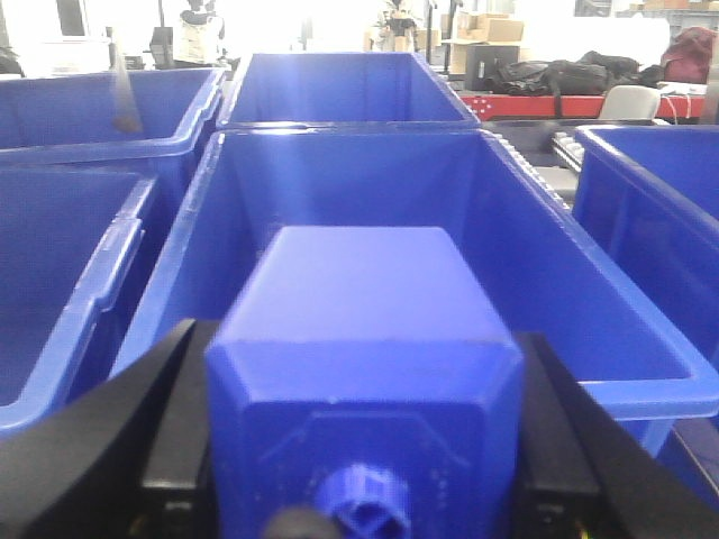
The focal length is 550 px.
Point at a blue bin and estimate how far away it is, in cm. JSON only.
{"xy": [318, 89], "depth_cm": 110.4}
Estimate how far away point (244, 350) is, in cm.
7.5
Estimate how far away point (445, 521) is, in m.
0.07
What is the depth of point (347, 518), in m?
0.07
